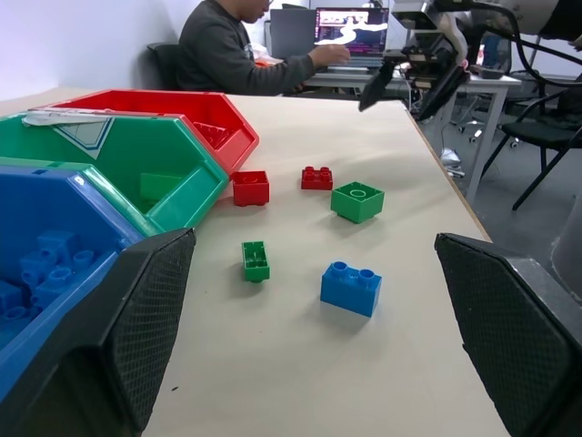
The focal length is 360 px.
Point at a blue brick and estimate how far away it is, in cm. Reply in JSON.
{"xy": [350, 289], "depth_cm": 21.0}
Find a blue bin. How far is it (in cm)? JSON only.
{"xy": [64, 236], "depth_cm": 18.2}
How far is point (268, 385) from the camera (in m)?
0.167
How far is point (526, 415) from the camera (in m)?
0.064
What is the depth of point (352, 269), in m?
0.218
